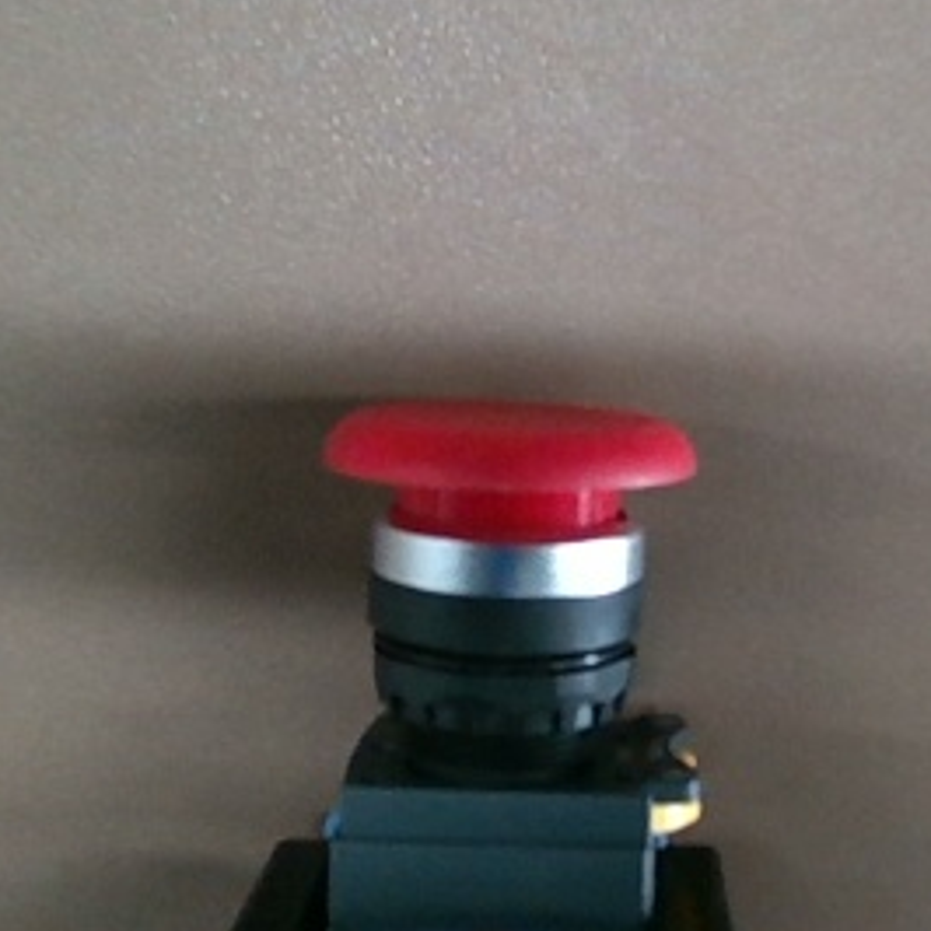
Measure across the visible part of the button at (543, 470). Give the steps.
Physical span ≈ 3.7 cm
Edges: (341, 470), (694, 470)
Span in pixels = 694 − 341 = 353 px
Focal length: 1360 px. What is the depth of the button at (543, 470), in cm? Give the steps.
Depth = focal length × physical span / span in pixels = 1360 × 3.7 / 353 = 14.3 cm
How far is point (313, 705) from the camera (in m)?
0.164
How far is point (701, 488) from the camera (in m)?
0.164
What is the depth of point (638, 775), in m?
0.144
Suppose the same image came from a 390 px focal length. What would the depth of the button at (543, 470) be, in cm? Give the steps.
Depth = focal length × physical span / span in pixels = 390 × 3.7 / 353 = 4.1 cm
